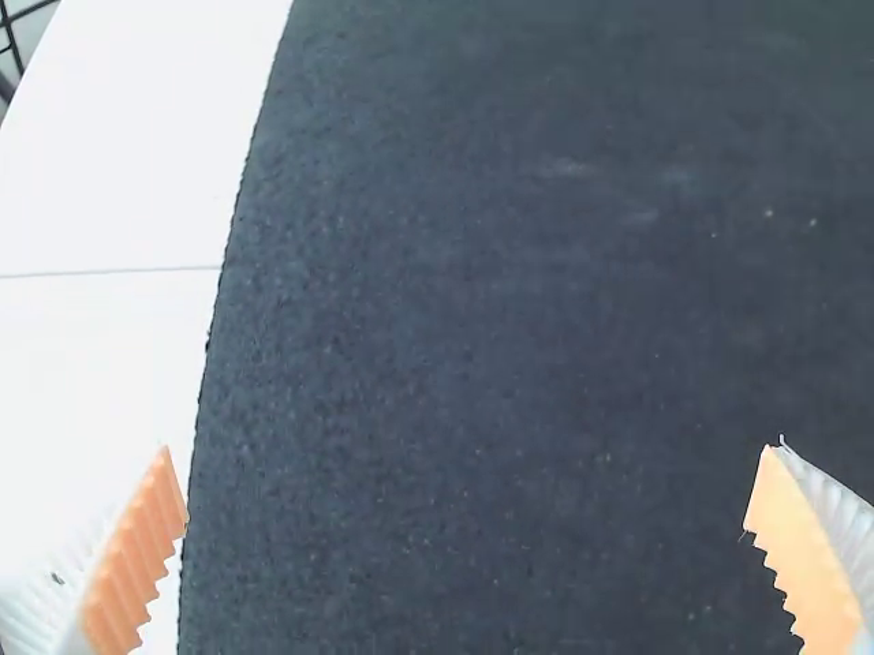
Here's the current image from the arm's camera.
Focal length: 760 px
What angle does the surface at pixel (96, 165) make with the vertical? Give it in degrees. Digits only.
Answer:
90
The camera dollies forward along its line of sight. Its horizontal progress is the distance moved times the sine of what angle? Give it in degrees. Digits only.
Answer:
22
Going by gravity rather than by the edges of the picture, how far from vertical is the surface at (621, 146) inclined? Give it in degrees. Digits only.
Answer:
89
